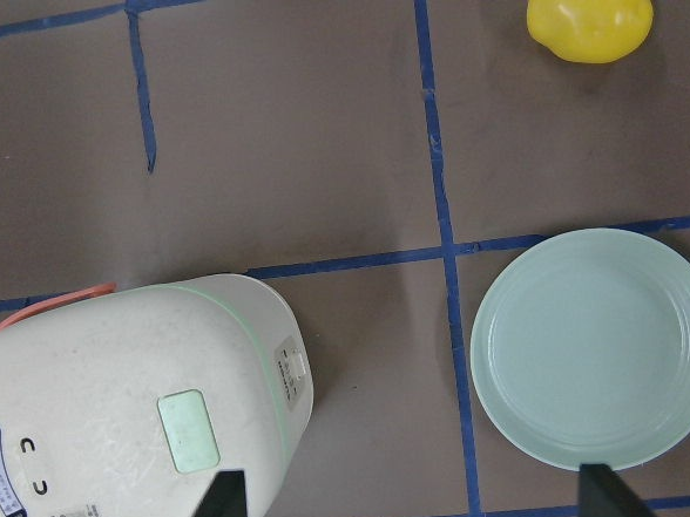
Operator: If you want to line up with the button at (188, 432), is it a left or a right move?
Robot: left
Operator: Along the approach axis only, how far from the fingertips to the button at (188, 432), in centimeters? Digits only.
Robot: 13.8
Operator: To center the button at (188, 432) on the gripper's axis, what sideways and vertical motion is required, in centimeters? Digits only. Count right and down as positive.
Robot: (-11.2, 3.8)
